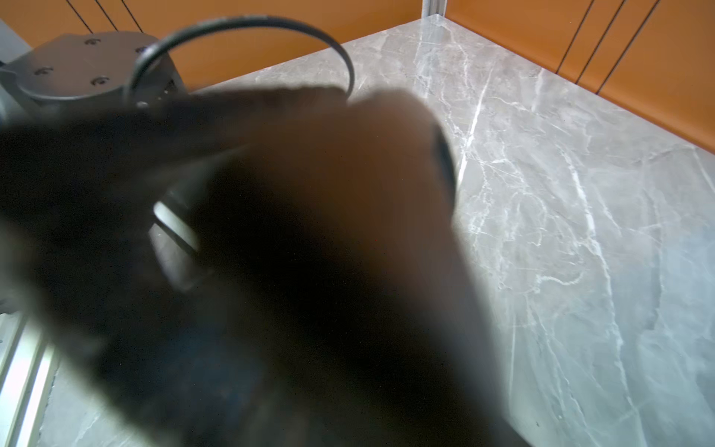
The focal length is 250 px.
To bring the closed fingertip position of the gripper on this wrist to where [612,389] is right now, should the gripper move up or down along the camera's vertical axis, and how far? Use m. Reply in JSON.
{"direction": "down", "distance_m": 0.062}

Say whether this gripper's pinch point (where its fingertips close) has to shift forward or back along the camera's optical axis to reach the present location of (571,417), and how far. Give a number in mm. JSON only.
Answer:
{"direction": "forward", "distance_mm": 76}

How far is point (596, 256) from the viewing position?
0.756 feet

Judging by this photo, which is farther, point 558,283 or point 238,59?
point 238,59

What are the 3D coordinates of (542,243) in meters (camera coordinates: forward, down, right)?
(0.244, 0.023, 0.188)

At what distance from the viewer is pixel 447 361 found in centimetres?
11.0

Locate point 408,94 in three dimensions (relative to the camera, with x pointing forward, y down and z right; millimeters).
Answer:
(382, -176, 89)

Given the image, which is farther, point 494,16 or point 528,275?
point 494,16

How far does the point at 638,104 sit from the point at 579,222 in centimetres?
25.4

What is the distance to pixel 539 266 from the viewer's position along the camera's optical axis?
0.23 metres

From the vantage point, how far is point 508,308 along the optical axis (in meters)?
0.21

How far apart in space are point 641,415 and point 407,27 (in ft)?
2.16

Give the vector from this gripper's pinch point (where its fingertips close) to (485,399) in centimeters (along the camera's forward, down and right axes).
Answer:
(8.6, 7.2, 9.8)

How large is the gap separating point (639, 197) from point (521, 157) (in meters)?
0.11

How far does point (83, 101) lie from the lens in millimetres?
99

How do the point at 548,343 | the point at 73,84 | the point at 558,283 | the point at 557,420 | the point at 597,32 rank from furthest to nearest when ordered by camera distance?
the point at 597,32, the point at 558,283, the point at 548,343, the point at 557,420, the point at 73,84

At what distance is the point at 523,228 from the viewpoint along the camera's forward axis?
254 mm

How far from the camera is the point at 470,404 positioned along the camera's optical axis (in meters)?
0.07

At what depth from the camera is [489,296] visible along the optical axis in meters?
0.22

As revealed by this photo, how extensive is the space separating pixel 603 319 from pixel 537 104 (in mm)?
287

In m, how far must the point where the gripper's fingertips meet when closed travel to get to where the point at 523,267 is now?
0.21

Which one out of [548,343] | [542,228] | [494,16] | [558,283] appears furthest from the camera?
[494,16]

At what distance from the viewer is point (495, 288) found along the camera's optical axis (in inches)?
8.83

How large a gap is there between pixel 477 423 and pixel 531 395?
16.9 centimetres

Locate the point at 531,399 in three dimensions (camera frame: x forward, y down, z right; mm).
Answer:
(179, 121, 130)

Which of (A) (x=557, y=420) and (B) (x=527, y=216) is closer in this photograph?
(A) (x=557, y=420)

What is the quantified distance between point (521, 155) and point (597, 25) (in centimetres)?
24.2
